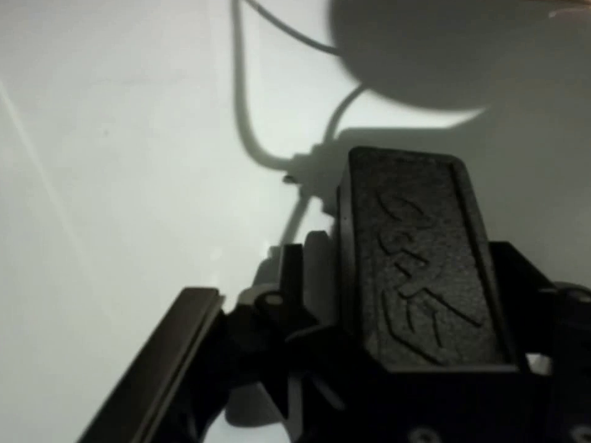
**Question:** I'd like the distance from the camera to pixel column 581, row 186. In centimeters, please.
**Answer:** 23.4 centimeters

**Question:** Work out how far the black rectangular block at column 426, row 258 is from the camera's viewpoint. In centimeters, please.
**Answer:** 13.7 centimeters

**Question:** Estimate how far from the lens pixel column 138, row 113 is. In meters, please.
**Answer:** 0.282 meters

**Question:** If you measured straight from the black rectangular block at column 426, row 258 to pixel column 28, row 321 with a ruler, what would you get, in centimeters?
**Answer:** 15.0 centimeters

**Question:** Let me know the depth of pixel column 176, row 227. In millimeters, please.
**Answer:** 211 millimeters

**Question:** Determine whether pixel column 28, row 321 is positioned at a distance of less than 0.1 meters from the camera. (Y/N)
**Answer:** N

